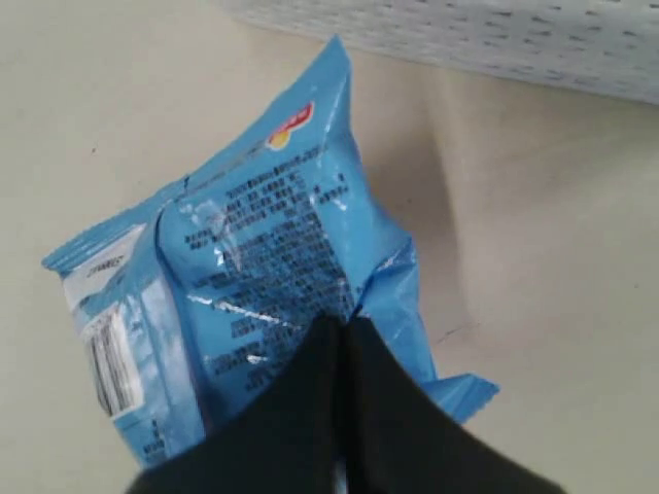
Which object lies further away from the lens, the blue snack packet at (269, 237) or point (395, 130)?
point (395, 130)

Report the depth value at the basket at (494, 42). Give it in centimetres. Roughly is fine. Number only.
13

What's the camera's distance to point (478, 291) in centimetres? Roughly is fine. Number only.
17

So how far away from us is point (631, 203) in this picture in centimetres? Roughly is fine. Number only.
16

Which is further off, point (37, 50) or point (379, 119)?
point (37, 50)

